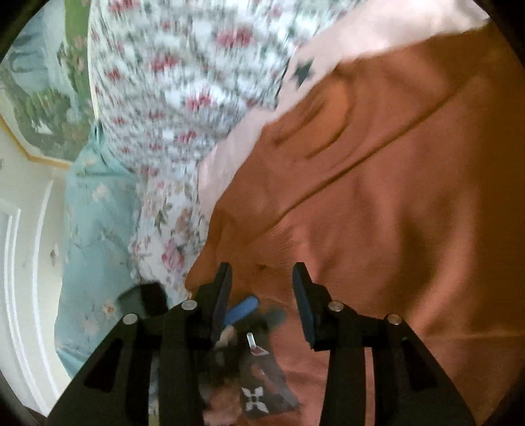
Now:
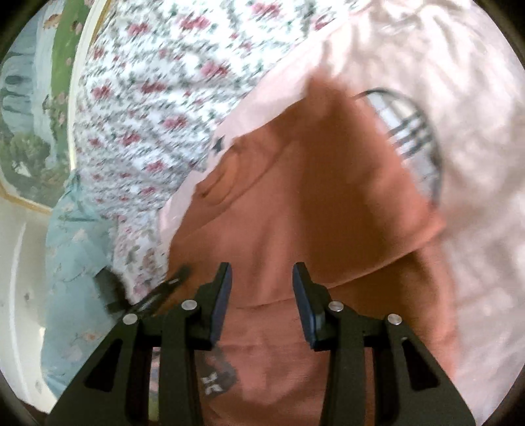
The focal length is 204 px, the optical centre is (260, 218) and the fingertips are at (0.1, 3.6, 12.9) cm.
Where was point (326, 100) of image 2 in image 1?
out of view
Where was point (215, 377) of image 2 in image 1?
[261, 393]
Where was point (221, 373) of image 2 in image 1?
[273, 393]
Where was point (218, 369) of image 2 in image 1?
[269, 387]
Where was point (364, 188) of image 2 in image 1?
out of view
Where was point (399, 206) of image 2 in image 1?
out of view
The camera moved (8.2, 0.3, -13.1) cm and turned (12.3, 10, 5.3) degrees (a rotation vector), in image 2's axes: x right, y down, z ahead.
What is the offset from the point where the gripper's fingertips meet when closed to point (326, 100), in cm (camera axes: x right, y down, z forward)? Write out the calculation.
Match in image 1: out of view, so can't triangulate
Depth ~ 19.7 cm
Right of the camera ~ 7.6 cm
Down from the camera ~ -13.5 cm
From the fingertips = (right, down, depth) - fingertips = (7.6, -13.5, 19.7) - (0.1, 3.6, 12.9) = (7.5, -17.1, 6.8) cm
Between the fingers? no
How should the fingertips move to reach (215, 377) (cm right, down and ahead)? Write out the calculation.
Match in image 1: (261, 393)
Lens distortion: too large to triangulate
Depth ~ 25.2 cm
Right of the camera ~ -7.3 cm
Down from the camera ~ 26.1 cm
From the fingertips = (right, down, depth) - fingertips = (-7.3, 26.1, 25.2) - (0.1, 3.6, 12.9) = (-7.4, 22.5, 12.3) cm
Between the fingers? no
